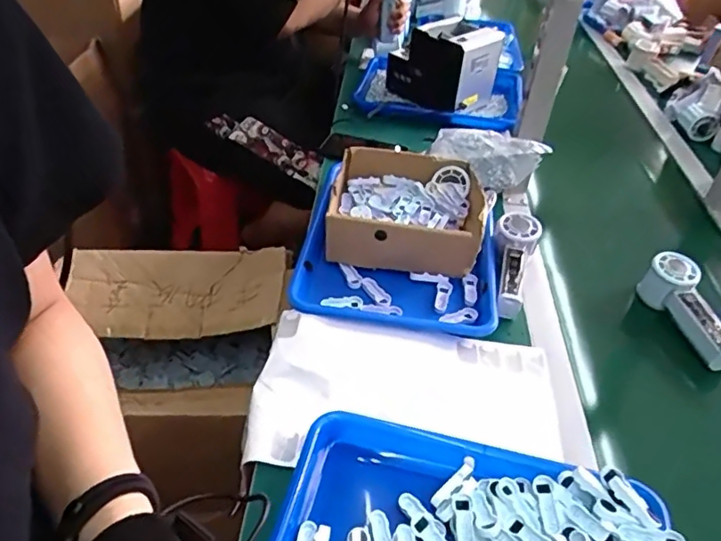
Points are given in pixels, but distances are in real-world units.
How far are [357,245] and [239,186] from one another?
73.2 centimetres

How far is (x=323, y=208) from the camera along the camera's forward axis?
0.747 meters

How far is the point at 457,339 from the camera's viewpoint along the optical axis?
68.2 centimetres

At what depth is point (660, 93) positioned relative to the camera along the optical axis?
55.03 inches

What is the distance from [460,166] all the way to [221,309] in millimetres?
500

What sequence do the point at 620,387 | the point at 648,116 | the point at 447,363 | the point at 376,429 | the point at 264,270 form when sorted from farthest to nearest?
the point at 648,116 → the point at 264,270 → the point at 620,387 → the point at 447,363 → the point at 376,429

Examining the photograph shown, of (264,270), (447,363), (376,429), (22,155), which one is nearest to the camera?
(22,155)

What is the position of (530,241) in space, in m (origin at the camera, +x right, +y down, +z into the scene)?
(0.231, -0.039, 0.771)

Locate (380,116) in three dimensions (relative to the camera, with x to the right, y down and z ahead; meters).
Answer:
(0.041, -0.316, 1.165)

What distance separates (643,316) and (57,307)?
74.1 cm

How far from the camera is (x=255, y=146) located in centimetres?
125.7

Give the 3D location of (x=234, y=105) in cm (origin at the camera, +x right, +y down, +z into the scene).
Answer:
(-26.4, -34.6, 119.1)

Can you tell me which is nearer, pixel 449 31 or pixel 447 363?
pixel 447 363

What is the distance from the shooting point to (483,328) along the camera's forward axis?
2.236ft

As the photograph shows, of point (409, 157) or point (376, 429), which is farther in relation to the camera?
point (409, 157)

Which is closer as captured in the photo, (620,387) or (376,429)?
(376,429)

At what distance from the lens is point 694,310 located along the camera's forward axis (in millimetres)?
718

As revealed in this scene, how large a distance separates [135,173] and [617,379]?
5.108 ft

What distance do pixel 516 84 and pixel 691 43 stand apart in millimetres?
689

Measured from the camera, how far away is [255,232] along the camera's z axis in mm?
1502

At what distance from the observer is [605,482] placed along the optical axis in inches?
20.58

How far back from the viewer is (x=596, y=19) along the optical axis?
5.550ft

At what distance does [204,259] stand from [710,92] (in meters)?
1.088
